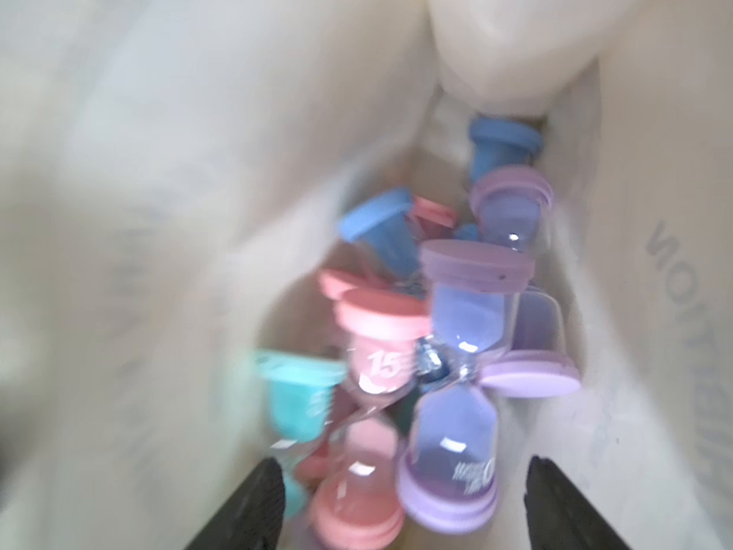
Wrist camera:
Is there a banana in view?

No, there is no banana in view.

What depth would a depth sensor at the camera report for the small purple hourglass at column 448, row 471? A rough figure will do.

roughly 6 in

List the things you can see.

I can see pink, purple, blue and teal hourglasses, a pale bag or container with faint lettering, and dark gripper fingertips.

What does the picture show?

The picture shows a gripper's view into a pale bag or container holding a pile of colorful sand timers.

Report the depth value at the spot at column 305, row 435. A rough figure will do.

roughly 8 in

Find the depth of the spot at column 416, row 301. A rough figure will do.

roughly 7 in

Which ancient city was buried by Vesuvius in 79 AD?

Pompeii was buried by the eruption of Vesuvius in 79 AD.

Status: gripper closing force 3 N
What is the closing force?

The closing force is 3 N.

